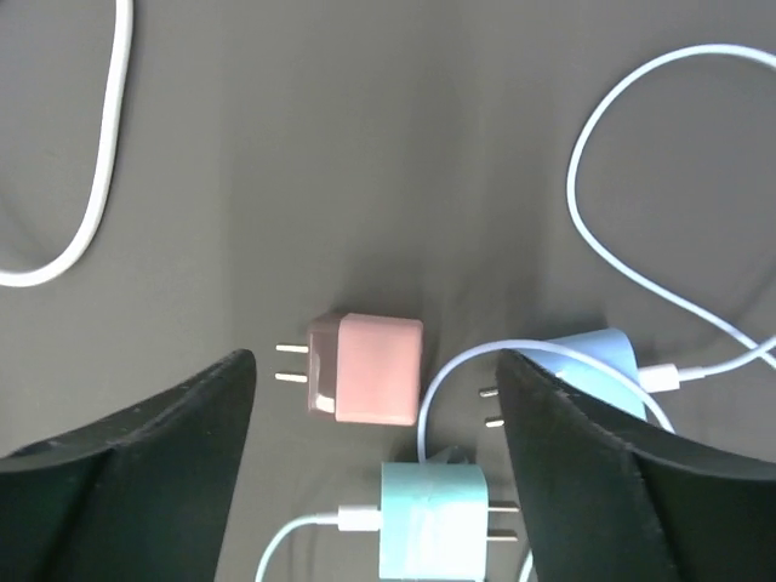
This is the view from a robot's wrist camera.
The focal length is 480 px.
When the teal plug at (433, 519) is moved to the light blue plug at (612, 351), is the motion up or down in the image?
up
Keeping the light blue plug at (612, 351) where it is, which way must the pink plug at (370, 367) be moved to reach it, right or left?
right
Looking at the picture, is the teal plug at (433, 519) to the right or to the left of the fingertips?
right
In the image, does the pink plug at (370, 367) appear up or down from the teal plug at (433, 519)?
up
